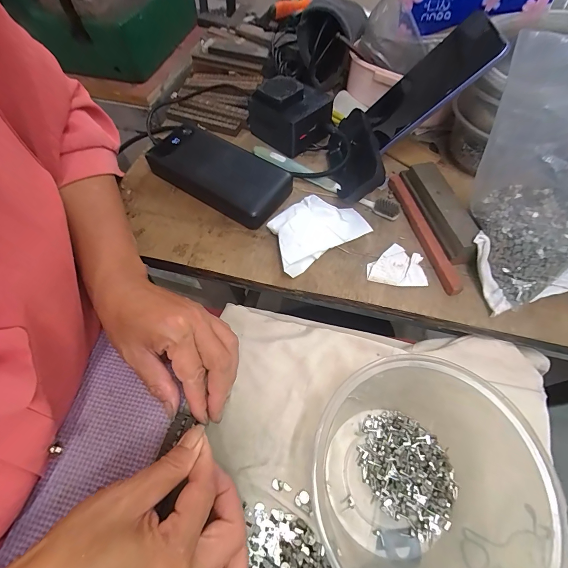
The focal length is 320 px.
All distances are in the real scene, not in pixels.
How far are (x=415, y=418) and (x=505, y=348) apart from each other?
0.372 feet

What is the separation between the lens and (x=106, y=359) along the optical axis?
0.28m

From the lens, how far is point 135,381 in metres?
0.27

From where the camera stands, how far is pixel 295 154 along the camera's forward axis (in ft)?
1.27

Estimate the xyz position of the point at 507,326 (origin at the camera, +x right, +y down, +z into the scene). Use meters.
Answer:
(0.193, 0.036, 0.274)

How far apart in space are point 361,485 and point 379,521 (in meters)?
0.03

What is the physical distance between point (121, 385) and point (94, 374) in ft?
0.09

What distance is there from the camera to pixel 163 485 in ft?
0.63

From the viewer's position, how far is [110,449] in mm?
248

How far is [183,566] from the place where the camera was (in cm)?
16.2

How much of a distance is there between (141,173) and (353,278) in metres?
0.27

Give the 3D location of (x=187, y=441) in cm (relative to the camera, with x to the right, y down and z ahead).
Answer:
(-6.5, 10.6, 21.3)

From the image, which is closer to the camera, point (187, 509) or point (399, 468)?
point (187, 509)

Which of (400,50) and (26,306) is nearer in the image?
(26,306)

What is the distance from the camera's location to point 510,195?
0.31 metres

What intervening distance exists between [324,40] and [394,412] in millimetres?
432

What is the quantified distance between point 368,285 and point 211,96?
32.9 centimetres

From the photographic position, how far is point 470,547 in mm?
224

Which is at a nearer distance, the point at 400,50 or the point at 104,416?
the point at 104,416

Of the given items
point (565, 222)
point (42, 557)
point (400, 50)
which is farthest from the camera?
point (400, 50)

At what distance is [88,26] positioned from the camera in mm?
462

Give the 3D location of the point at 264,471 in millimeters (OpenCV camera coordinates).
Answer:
(-15, 142, 239)

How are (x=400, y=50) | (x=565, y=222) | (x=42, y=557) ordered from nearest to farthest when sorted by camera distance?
(x=42, y=557) < (x=565, y=222) < (x=400, y=50)
